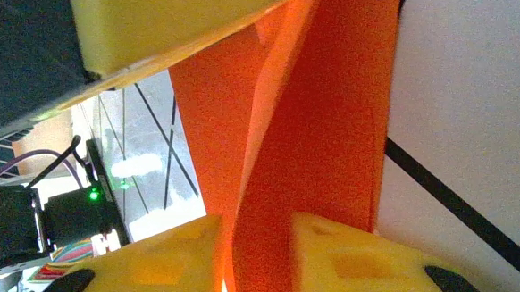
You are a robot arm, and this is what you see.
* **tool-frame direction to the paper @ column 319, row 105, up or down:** up
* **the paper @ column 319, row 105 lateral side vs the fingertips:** right
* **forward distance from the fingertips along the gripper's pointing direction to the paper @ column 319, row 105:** 7 mm
